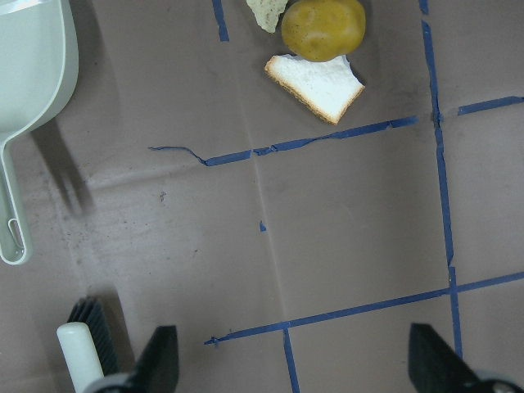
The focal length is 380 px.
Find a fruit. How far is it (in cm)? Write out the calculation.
Pixel: (322, 30)
Endpoints: (282, 30), (364, 30)
Apparent size = 364 - 282 = 82 px
True size ~ 8.8 cm
Depth = focal length * true size / apparent size = 380 * 8.8 / 82 = 40.8 cm
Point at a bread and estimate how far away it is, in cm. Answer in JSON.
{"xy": [326, 86], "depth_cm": 44.7}
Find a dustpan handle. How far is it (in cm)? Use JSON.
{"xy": [15, 237], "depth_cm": 40.6}
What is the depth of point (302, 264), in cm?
50.6
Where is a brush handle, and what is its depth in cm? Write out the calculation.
Pixel: (75, 339)
Endpoints: (65, 360), (95, 351)
Apparent size = sqrt((95 - 65)**2 + (360 - 351)**2) = 31 px
True size ~ 3.7 cm
Depth = focal length * true size / apparent size = 380 * 3.7 / 31 = 45.4 cm
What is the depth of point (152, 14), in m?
0.44
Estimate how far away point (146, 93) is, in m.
0.45
